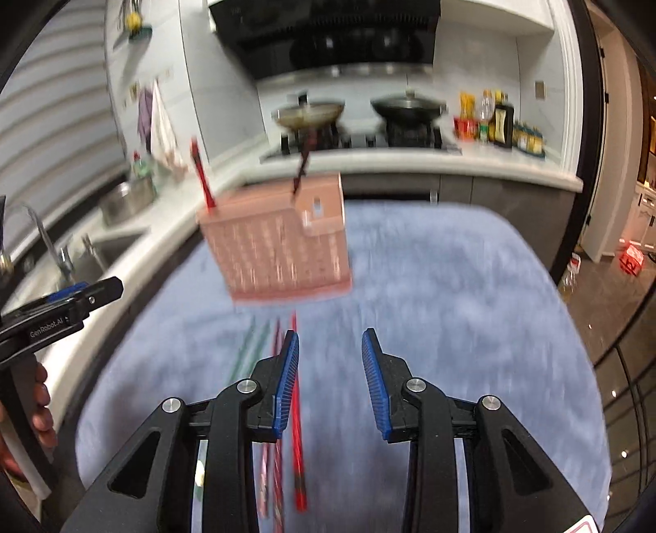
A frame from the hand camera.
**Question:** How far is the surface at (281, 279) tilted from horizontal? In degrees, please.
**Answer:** 86°

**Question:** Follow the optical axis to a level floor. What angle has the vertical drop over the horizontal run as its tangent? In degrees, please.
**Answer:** 37°

